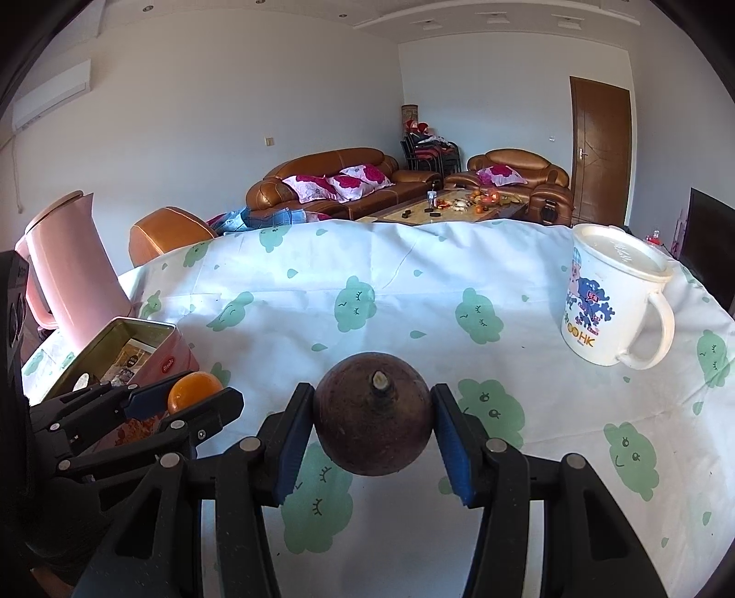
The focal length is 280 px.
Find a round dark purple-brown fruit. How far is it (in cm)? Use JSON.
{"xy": [373, 416], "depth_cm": 9.2}
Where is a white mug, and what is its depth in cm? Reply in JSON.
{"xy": [601, 285], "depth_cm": 15.3}
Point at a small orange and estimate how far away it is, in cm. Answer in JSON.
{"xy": [195, 387], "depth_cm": 13.2}
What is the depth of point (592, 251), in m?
0.149
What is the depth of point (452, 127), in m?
3.327
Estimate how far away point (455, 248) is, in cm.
27.8
